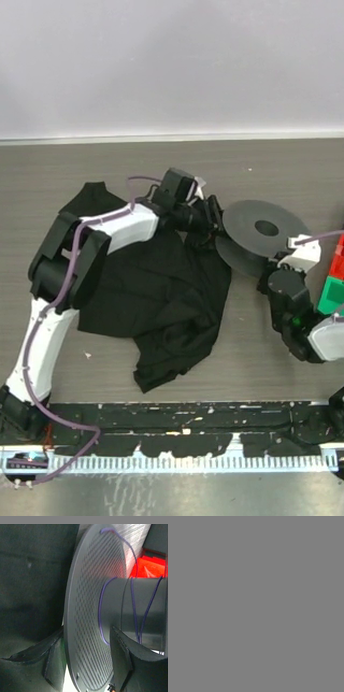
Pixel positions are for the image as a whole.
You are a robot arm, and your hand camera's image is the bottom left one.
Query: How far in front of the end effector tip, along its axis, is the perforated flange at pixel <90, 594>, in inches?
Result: 0.5 inches
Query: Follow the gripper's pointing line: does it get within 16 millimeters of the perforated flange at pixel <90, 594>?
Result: no
